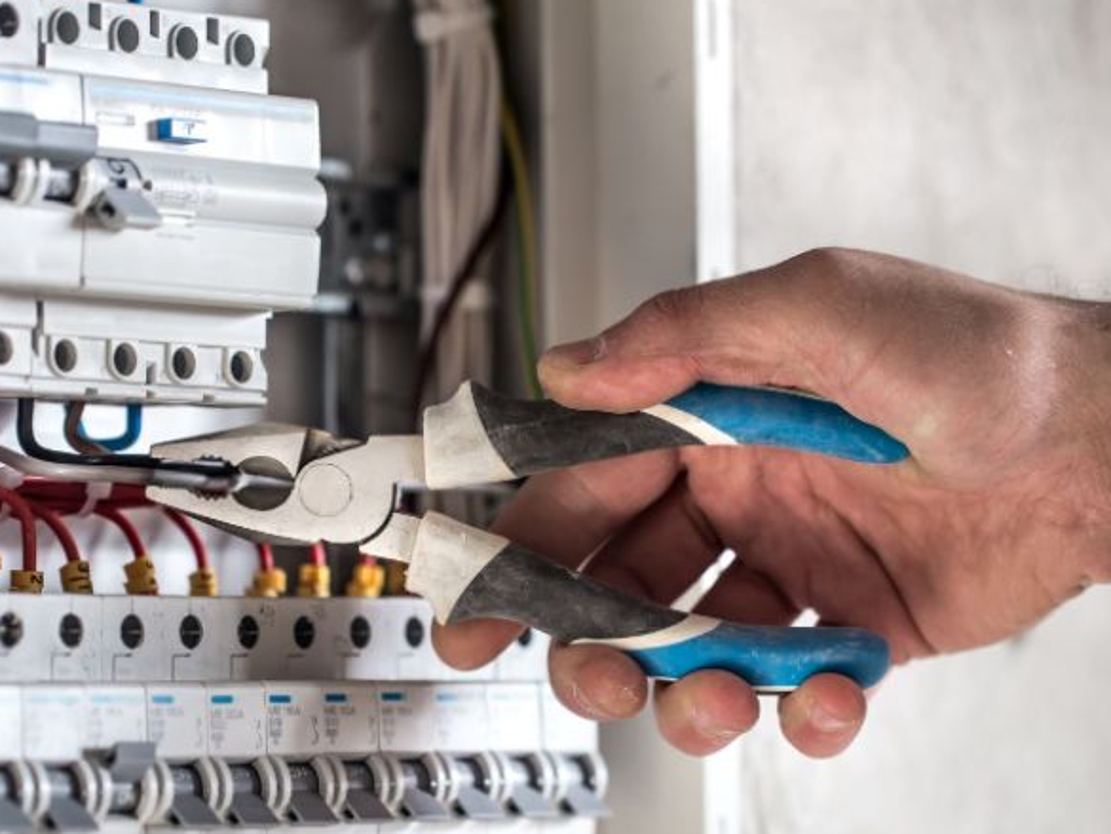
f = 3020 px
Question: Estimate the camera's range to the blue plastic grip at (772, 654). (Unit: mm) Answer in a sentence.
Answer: The z-distance from the camera to the blue plastic grip at (772, 654) is 668 mm.

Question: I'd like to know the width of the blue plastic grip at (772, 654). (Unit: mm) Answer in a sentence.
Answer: The true width of the blue plastic grip at (772, 654) is 14 mm.

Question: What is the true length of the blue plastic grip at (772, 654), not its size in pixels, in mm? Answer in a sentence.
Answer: The estimate for the length of the blue plastic grip at (772, 654) is 62 mm.

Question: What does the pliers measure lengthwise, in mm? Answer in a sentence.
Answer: In the real world, the longest dimension of the pliers is about 162 mm.

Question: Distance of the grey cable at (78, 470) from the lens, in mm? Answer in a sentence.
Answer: The distance from the camera to the grey cable at (78, 470) comes out to 642 mm.

